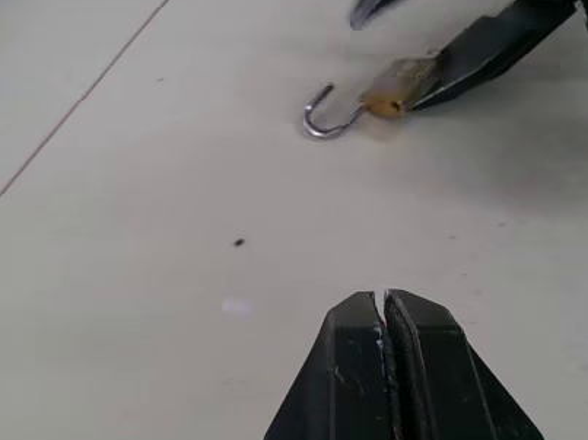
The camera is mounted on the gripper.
[request] Which is the closer of the two, pixel column 315, row 351 or the brass padlock? Use a full sentence. If it isn't there, say "n/a".
[reply] Checking pixel column 315, row 351 against the brass padlock, the one with less depth is pixel column 315, row 351.
[request] pixel column 469, row 93 further from lens than pixel column 331, row 335
Yes or no?
[reply] Yes.
[request] Give the 3D distance separating pixel column 473, row 139 and pixel column 581, row 182. Give it in centimeters. Use a full sentence.
[reply] The estimated distance from pixel column 581, row 182 to pixel column 473, row 139 is 3.9 cm.
